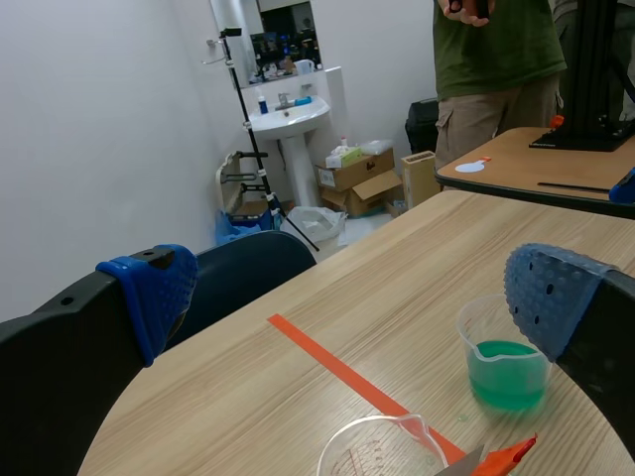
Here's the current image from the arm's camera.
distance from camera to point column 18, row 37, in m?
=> ~0.995 m
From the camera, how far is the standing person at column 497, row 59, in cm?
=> ~111.8 cm
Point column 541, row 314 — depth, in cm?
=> ~9.3 cm
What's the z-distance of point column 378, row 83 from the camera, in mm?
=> ~2623 mm
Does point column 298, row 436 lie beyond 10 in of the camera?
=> yes
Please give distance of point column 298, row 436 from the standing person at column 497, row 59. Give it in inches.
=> ~45.5 in
